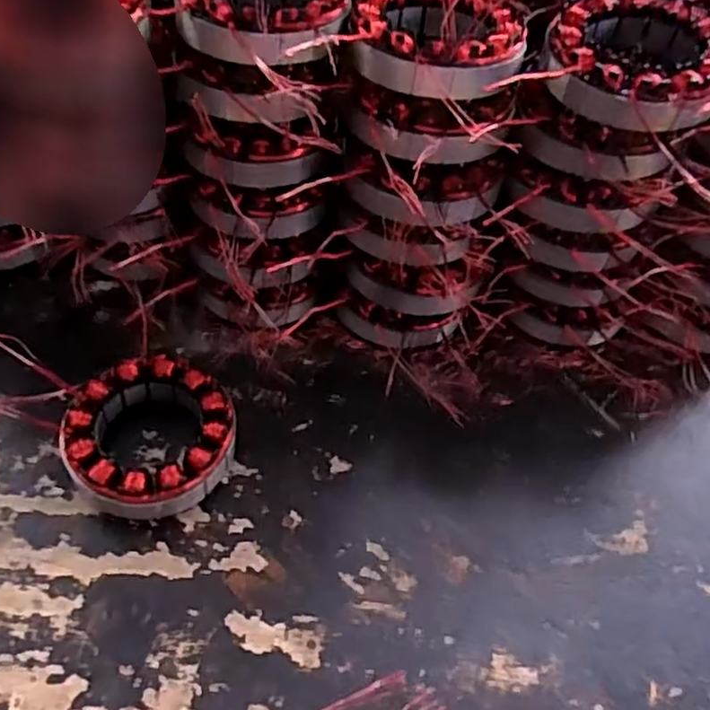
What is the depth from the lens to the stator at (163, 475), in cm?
36.3
